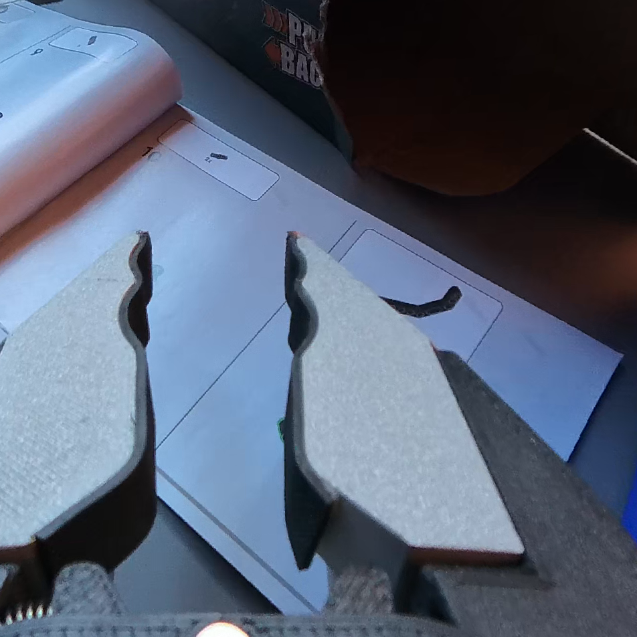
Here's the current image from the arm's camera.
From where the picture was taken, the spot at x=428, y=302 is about 19.7 cm away.
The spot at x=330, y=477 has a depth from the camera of 7.4 cm.
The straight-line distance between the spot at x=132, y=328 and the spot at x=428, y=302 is 12.1 cm.
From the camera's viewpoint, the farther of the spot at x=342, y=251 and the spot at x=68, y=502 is the spot at x=342, y=251.
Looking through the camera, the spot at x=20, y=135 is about 18.1 cm away.
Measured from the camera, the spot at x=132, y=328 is 10.1 cm away.
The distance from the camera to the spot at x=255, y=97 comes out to 24.0 cm.
